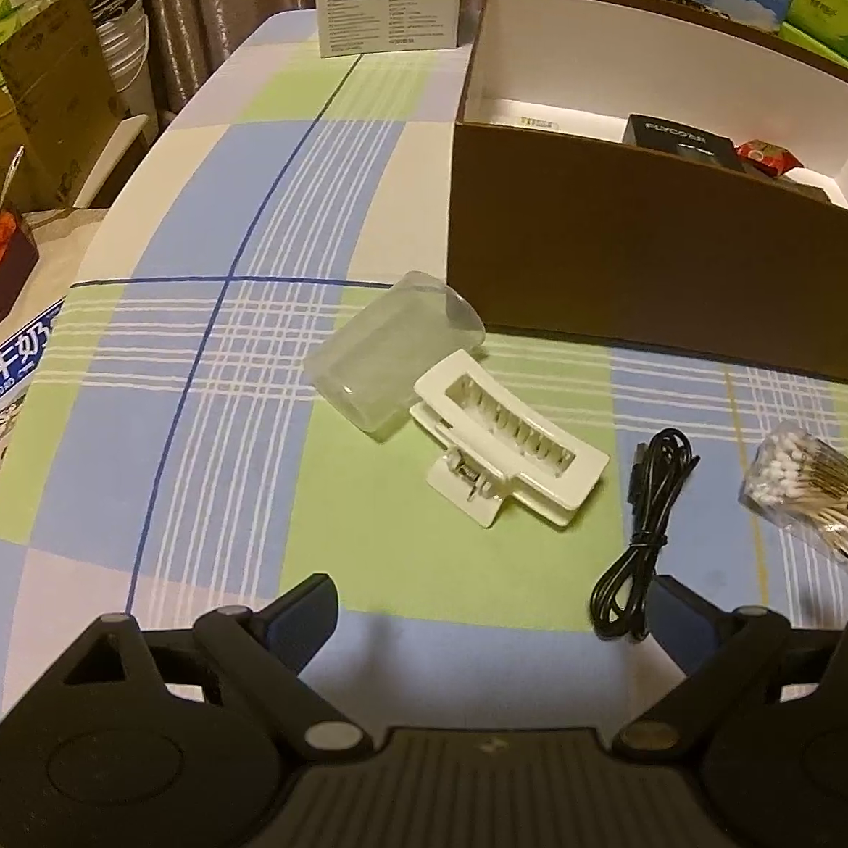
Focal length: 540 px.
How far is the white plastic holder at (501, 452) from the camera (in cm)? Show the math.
Real span ≈ 7.9 cm
Edge pixels: (421, 401), (575, 512)
Span in the image = √((575 - 421)² + (512 - 401)²) = 190 px
Distance = focal length × real span / span in the image = 540 × 7.9 / 190 = 22.5 cm
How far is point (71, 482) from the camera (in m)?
0.21
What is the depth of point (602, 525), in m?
0.24
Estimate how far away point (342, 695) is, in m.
0.19
